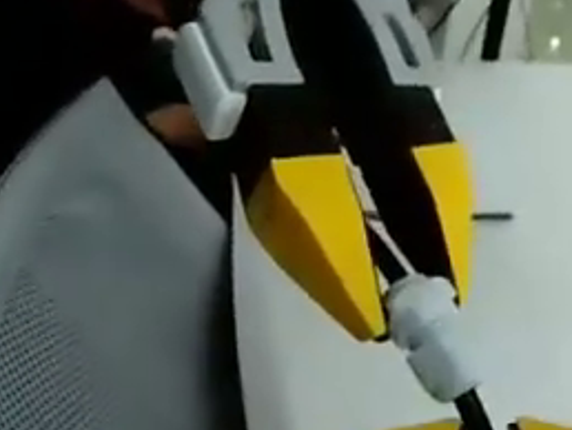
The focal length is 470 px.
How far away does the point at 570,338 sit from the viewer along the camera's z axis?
0.937 ft

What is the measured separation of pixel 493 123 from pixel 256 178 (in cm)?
43.7

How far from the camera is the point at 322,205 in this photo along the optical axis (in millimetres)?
116

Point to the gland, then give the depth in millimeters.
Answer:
(424,318), 110 millimeters

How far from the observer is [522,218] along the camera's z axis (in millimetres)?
374

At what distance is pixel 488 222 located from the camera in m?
0.376

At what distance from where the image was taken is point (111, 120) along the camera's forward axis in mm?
308

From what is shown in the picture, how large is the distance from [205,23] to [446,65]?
1.760 ft

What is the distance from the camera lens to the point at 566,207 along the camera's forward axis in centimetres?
37.8

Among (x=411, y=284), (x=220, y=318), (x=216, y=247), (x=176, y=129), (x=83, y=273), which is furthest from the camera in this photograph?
(x=176, y=129)

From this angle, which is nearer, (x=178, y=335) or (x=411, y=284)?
(x=411, y=284)

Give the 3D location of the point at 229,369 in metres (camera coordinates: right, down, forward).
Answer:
(-0.047, 0.108, 0.327)

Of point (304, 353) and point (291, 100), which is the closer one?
point (291, 100)

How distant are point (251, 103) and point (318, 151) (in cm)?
2.2

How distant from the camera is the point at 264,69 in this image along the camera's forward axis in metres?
0.123

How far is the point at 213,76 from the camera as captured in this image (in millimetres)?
121

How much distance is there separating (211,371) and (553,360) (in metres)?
0.239

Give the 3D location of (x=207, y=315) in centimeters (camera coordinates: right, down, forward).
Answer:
(-6.1, 7.2, 34.0)

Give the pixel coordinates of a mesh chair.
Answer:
(74,400)
